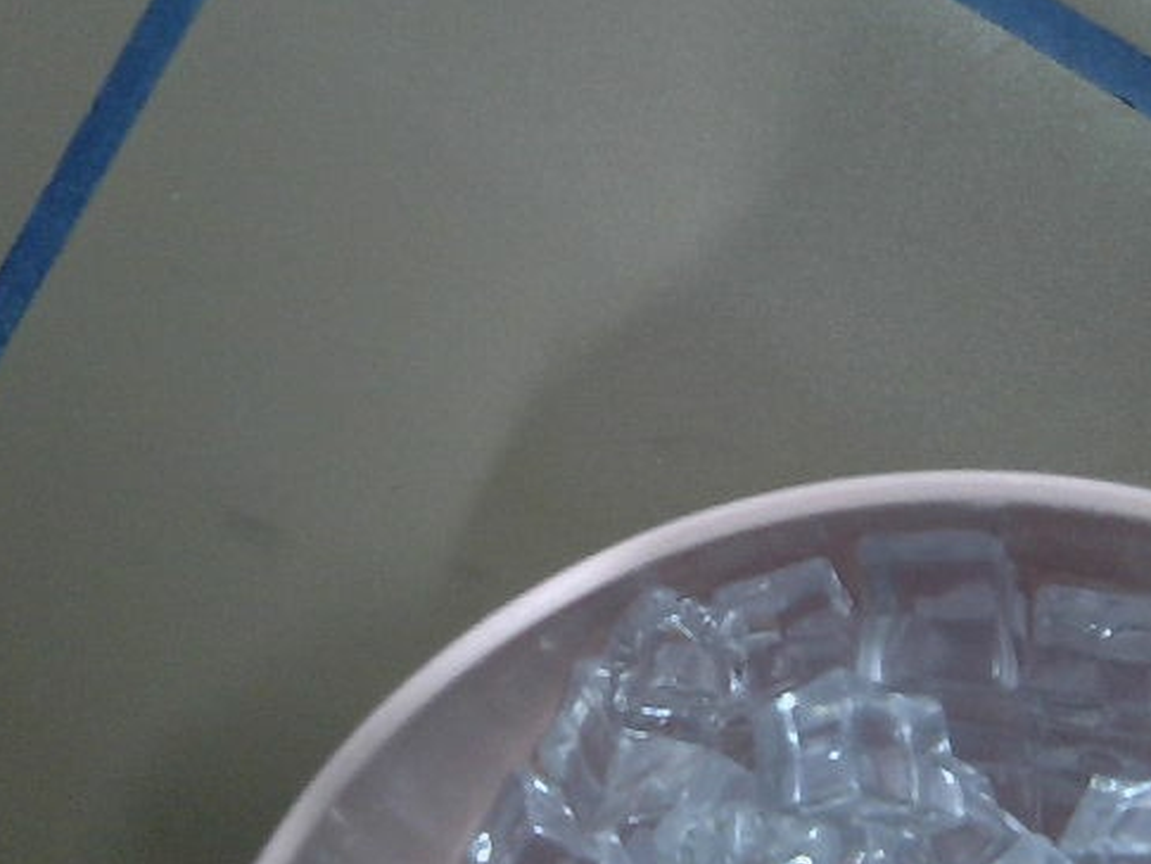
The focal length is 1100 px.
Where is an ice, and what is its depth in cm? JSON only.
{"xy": [796, 615], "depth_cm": 17.8}
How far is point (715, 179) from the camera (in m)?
0.223
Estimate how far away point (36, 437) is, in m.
0.234
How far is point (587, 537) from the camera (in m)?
0.228
